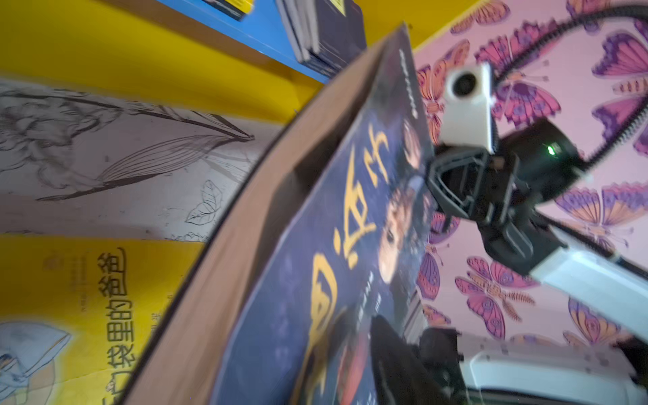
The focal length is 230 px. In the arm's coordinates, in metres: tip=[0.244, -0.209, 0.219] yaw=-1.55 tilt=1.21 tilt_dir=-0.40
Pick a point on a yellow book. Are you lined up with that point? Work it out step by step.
Yellow book: pixel (86, 296)
Going straight down, the gripper lands at: (144, 344)
Gap right in the image ≈ -0.059 m
Gap up in the image ≈ 0.025 m
Image right, in the arm's axes = (cos(yaw), sin(yaw)) = (cos(-1.55), sin(-1.55)) = (0.021, -1.000)
Image up, in the arm's axes = (-sin(yaw), cos(yaw)) = (1.000, 0.021)
Move = gap right · image right + gap up · image up = -0.059 · (0.021, -1.000) + 0.025 · (1.000, 0.021) = (0.024, 0.060) m
New position = tip + move = (0.244, -0.209) + (0.024, 0.060) = (0.268, -0.149) m
Length of the move = √(0.024² + 0.060²) = 0.065 m
Lined up (within 0.02 m)? 0.065 ≥ 0.02, so no
